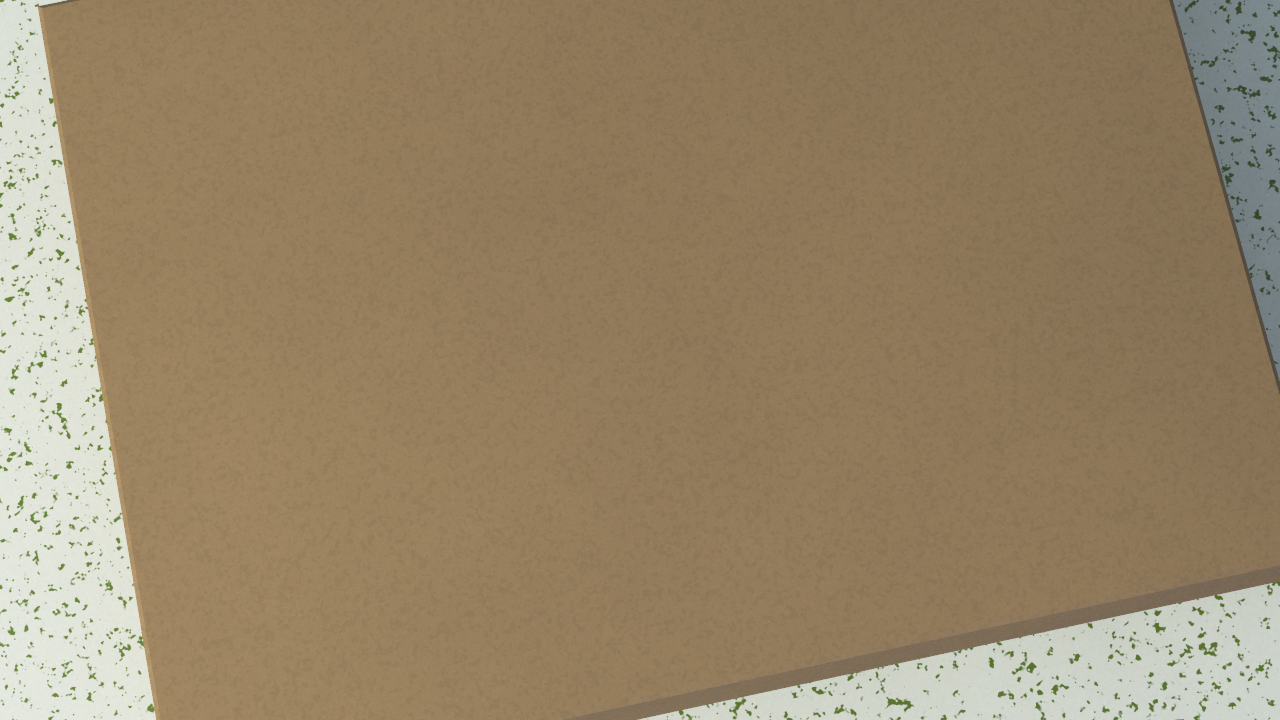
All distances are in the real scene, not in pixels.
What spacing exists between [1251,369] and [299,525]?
0.146 m

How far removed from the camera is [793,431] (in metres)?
0.370

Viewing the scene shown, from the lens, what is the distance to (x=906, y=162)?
379 mm

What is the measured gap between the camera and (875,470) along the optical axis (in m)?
0.368

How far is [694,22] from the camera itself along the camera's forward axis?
1.262ft

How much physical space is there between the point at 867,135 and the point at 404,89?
0.073 meters

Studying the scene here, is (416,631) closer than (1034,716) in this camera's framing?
Yes

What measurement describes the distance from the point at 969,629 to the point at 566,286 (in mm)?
80

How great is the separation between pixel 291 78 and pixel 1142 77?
0.133 meters

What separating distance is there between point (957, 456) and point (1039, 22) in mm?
71

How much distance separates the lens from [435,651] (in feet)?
1.189

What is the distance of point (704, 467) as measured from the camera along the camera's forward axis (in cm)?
36.8

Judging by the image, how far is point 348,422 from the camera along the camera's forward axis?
0.371 meters

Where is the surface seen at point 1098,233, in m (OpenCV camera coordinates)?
(0.071, -0.019, 0.376)

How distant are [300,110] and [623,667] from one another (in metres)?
0.101

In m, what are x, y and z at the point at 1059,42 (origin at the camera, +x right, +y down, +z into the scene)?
(0.066, -0.050, 0.383)

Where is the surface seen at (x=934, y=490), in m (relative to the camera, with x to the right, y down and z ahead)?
(0.044, 0.020, 0.367)

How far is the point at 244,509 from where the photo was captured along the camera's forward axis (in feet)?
1.206

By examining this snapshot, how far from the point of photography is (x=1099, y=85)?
382 mm
